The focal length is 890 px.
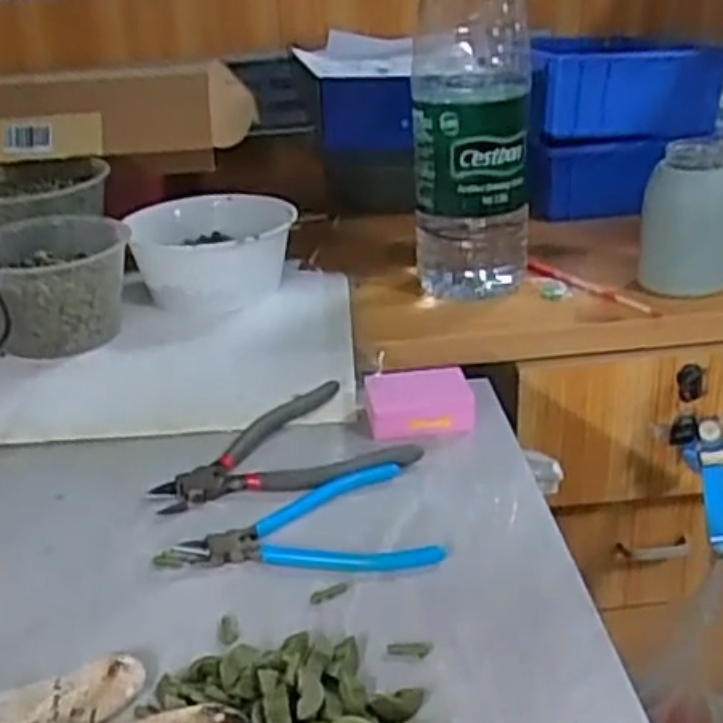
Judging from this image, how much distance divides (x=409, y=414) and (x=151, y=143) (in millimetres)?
629

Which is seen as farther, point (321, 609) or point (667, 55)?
point (667, 55)

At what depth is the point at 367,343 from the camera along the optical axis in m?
0.76

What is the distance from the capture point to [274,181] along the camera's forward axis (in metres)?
1.17

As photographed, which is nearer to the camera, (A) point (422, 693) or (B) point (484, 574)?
(A) point (422, 693)

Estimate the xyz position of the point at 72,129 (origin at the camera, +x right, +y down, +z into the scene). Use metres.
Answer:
(-0.312, -0.251, 0.959)

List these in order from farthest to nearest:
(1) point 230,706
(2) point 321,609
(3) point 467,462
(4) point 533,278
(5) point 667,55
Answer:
(5) point 667,55 → (4) point 533,278 → (3) point 467,462 → (2) point 321,609 → (1) point 230,706

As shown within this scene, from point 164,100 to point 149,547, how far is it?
64.0 cm

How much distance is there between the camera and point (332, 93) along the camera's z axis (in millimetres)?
950

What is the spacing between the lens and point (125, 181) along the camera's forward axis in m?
1.01

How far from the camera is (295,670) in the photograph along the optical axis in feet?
1.39

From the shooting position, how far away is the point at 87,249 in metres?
0.85

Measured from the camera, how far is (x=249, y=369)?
28.38 inches

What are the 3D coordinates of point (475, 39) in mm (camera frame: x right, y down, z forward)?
(109, -310, 876)

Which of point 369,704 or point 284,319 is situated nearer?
point 369,704

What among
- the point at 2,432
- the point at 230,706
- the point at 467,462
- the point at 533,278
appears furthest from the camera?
the point at 533,278

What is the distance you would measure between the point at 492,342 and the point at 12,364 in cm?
41.1

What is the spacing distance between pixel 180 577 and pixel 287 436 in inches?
6.12

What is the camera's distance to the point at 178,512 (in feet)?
1.87

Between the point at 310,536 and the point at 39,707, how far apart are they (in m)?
0.18

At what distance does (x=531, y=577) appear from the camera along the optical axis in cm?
50.0

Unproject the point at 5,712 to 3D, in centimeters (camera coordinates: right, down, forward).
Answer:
(-16.7, 16.5, 40.9)

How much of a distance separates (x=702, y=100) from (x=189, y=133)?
1.909 feet
